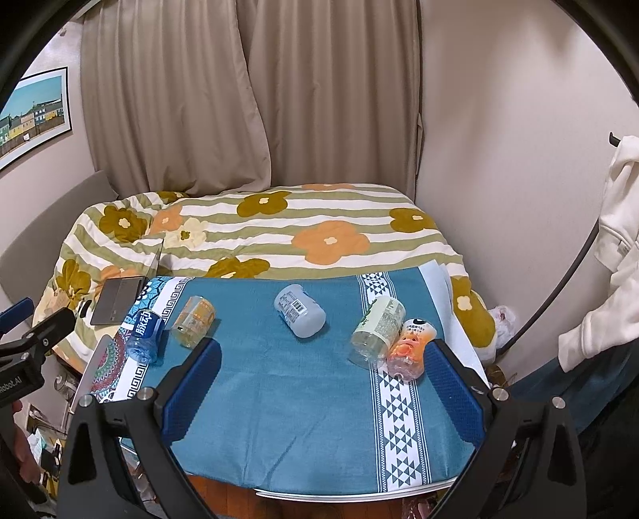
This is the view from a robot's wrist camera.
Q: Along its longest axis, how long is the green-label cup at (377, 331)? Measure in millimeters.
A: 123 mm
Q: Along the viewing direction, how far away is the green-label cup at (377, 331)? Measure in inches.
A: 13.4 in
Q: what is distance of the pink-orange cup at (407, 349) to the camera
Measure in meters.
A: 0.318 m
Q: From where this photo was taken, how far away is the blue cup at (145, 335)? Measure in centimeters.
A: 33.9 cm
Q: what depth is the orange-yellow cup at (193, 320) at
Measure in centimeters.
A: 37.2 cm
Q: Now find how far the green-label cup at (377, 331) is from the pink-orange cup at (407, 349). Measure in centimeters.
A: 5.2 cm
